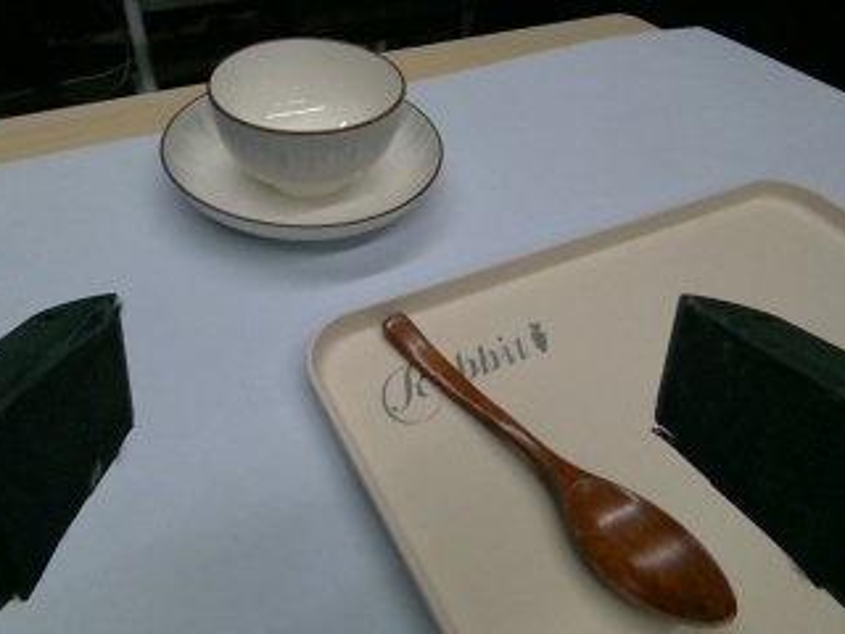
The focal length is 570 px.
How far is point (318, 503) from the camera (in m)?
0.24
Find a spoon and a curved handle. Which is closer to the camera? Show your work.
Spoon: at (648, 558), depth ≈ 21.3 cm
Curved handle: at (405, 336), depth ≈ 29.2 cm
Depths: 21.3 < 29.2
Closer: spoon
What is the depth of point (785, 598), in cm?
22.0
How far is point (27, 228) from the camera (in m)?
0.34
